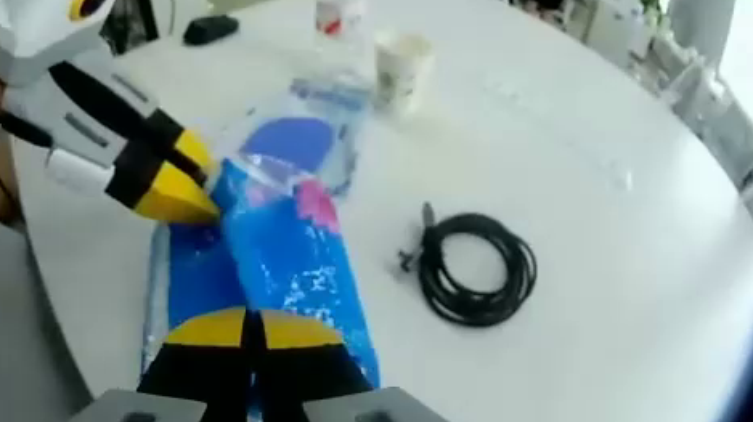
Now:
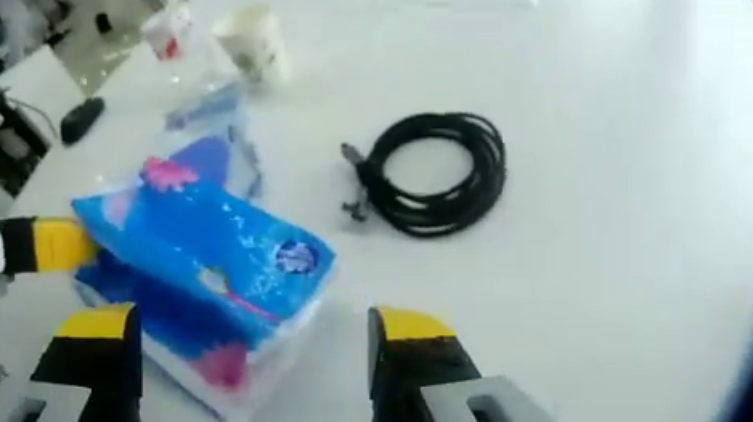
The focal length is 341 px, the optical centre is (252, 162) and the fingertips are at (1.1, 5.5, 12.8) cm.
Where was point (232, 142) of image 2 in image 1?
[340, 138]
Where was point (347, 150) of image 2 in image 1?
[427, 209]
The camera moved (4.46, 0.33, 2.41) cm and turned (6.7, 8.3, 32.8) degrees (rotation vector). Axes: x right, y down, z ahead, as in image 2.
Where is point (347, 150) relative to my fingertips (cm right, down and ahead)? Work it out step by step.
In image 1: (427, 209)
Lens distortion: too large to triangulate
Depth ≈ 23.7 cm
Right of the camera ≈ 6.8 cm
Down from the camera ≈ -0.9 cm
Offset = (right, down, depth) - fingertips = (6.8, -0.9, 23.7) - (1.1, 5.5, 12.8) = (5.7, -6.4, 10.9) cm
Would the fingertips close on that exact spot? no
